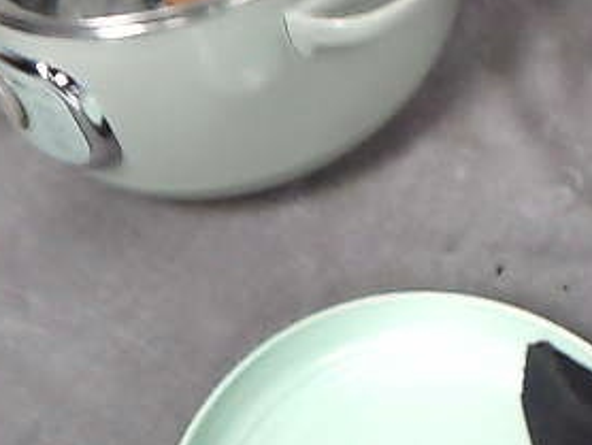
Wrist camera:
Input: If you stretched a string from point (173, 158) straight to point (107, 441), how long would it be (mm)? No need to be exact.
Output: 128 mm
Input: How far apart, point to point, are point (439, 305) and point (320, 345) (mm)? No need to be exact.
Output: 52 mm
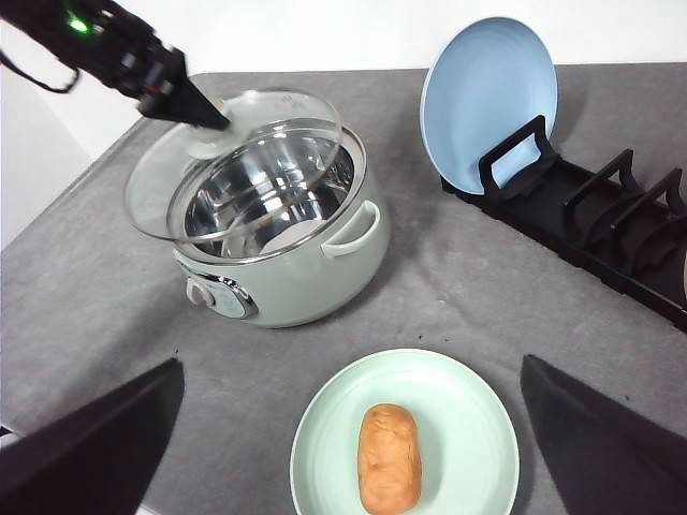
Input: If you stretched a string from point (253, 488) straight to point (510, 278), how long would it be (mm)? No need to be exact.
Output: 341 mm
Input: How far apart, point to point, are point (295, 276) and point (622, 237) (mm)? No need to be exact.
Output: 345 mm
